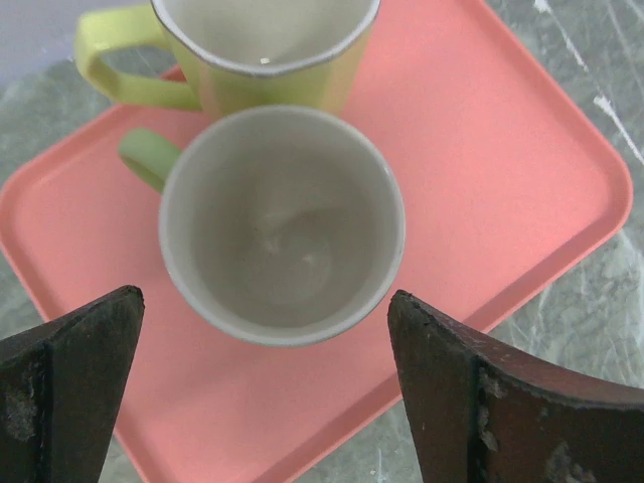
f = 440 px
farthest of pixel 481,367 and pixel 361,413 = pixel 361,413
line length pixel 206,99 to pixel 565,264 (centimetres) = 20.4
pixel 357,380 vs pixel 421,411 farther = pixel 357,380
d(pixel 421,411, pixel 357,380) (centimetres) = 12.2
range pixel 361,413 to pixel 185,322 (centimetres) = 10.6
